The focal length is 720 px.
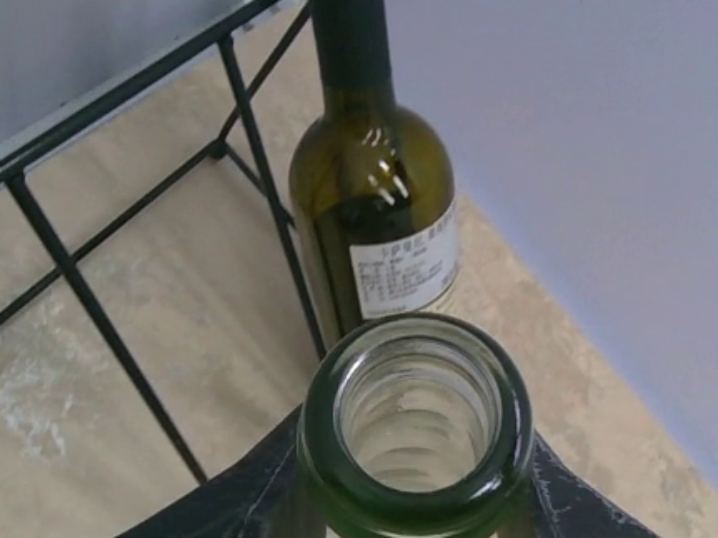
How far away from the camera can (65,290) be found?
1.334 ft

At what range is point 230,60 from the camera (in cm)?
25.7

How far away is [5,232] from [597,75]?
35.4 centimetres

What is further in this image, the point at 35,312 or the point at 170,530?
the point at 35,312

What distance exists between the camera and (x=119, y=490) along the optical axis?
389 millimetres

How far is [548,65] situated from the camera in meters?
0.467

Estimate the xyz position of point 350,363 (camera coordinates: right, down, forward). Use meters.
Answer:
(-0.001, 0.016, 0.119)

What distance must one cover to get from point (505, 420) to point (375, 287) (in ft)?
0.697

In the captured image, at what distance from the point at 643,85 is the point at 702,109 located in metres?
0.039

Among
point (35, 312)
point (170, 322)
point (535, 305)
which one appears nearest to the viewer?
point (35, 312)

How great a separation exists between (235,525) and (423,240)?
0.773 feet

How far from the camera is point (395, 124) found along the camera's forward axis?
0.992 feet

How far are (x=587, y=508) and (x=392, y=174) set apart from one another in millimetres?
228

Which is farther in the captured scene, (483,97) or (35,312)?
(483,97)

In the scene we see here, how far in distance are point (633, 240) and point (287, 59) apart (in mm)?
280

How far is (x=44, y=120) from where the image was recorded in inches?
17.93

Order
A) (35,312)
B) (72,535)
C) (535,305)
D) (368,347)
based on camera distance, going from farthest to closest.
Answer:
1. (535,305)
2. (35,312)
3. (72,535)
4. (368,347)

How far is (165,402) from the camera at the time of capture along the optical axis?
412 millimetres

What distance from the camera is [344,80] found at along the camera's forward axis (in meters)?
0.283

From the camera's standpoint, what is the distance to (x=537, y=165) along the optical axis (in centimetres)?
52.0

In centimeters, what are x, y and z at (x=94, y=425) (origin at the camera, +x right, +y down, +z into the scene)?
(-13.7, 8.2, 39.3)

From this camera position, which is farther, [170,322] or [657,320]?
[657,320]

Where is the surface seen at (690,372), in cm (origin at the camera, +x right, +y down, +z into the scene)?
(27.0, 8.4, 55.3)
